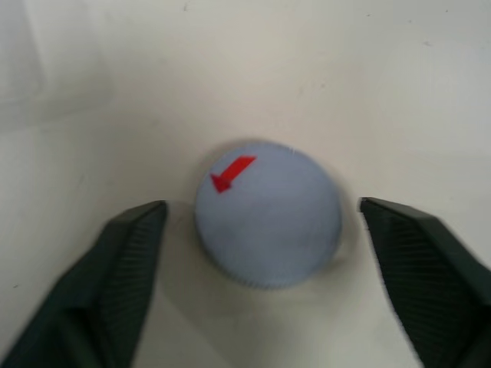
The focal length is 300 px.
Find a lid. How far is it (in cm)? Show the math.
Location: (267, 215)
Opposite edges: (195, 214), (341, 214)
Size in pixels = 341 - 195 = 146 px
True size ≈ 4.8 cm
Distance from the camera = focal length * true size / size in pixels = 300 * 4.8 / 146 = 9.9 cm
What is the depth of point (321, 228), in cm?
9.6
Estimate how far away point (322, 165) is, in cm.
11.6
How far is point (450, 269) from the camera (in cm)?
6.3
